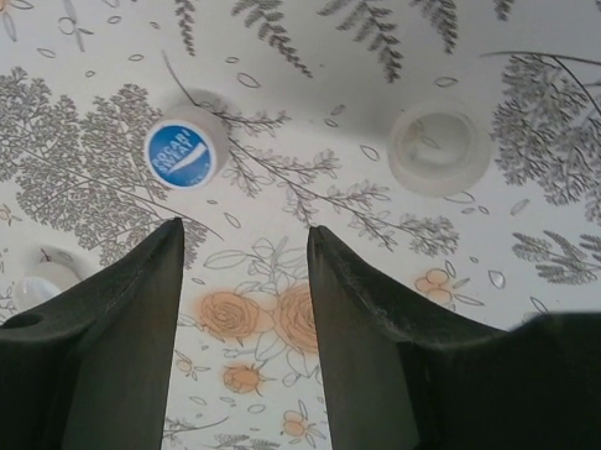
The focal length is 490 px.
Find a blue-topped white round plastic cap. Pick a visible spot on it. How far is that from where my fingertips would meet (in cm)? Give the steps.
Where the fingertips would meet: pixel (245, 233), depth ≈ 14.9 cm
Blue-topped white round plastic cap: pixel (181, 152), depth ≈ 17.8 cm
Forward = object depth − fingertip depth = 17.8 − 14.9 = 2.9 cm
Right of the fingertips ≈ -2.4 cm
Down from the fingertips ≈ -2.6 cm
Total distance = √(forward² + right² + down²) = √(2.9² + (-2.4)² + (-2.6)²) = 4.6 cm
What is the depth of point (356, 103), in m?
0.172
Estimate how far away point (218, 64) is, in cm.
17.7
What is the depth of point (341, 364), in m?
0.091
